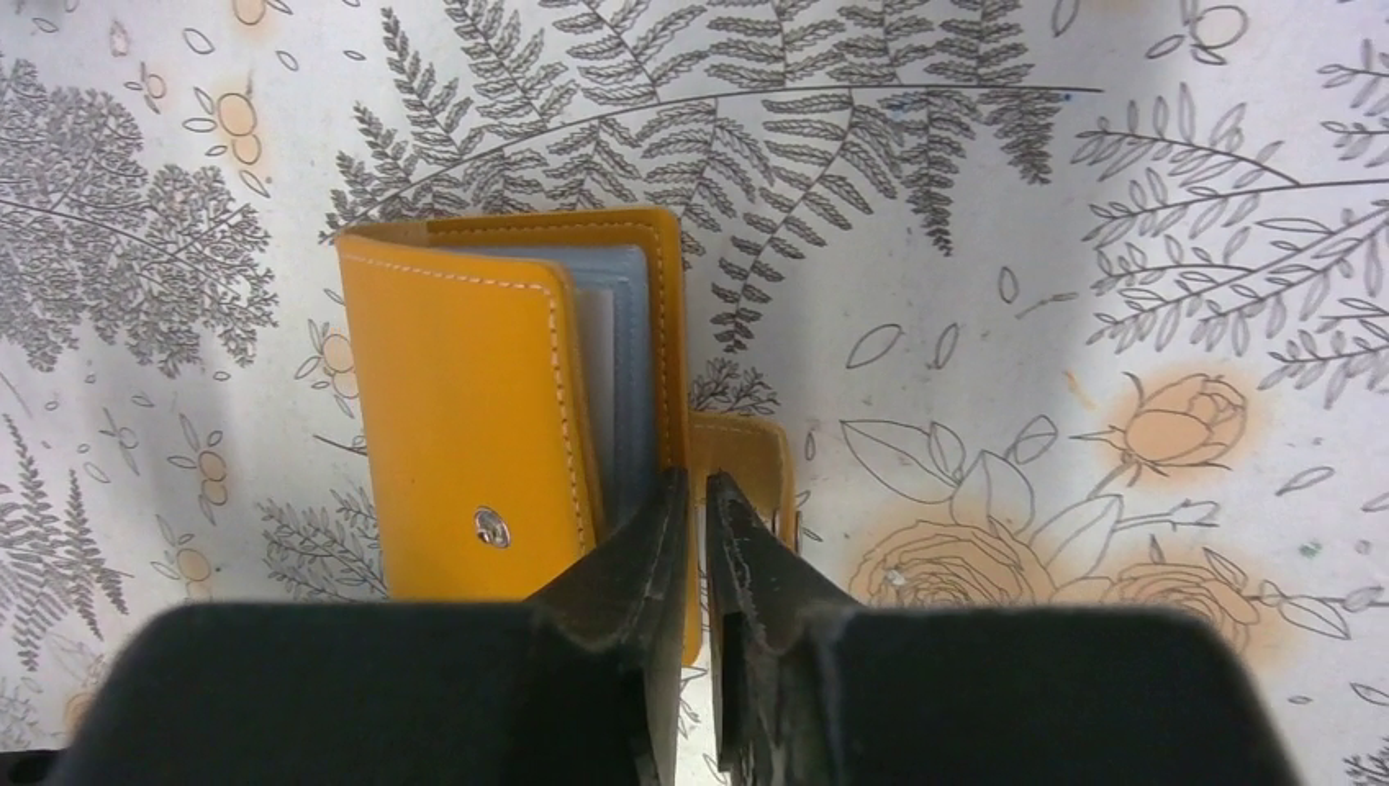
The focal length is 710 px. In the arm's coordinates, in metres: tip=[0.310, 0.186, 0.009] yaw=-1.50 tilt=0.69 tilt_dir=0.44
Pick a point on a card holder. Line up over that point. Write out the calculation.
Card holder: at (518, 310)
Spot straight below the gripper: (705, 479)
Gap right in the picture ≈ -0.035 m
Gap up in the picture ≈ 0.038 m
Picture right, in the arm's axes = (cos(yaw), sin(yaw)) = (cos(-1.50), sin(-1.50)) = (0.071, -0.997)
Picture up, in the arm's axes = (-sin(yaw), cos(yaw)) = (0.997, 0.071)
Move = gap right * picture right + gap up * picture up = -0.035 * (0.071, -0.997) + 0.038 * (0.997, 0.071) = (0.035, 0.038) m
New position = tip + move = (0.310, 0.186) + (0.035, 0.038) = (0.345, 0.224) m
Distance to move = sqrt(0.035^2 + 0.038^2) = 0.052 m
Lined up already (within 0.02 m)? 0.052 >= 0.02, so no
